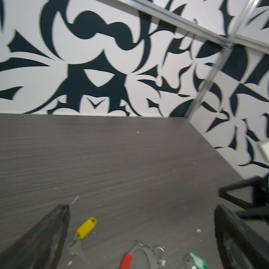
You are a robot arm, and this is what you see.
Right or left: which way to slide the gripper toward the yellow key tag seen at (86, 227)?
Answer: left
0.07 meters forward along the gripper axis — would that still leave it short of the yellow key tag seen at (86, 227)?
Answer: yes
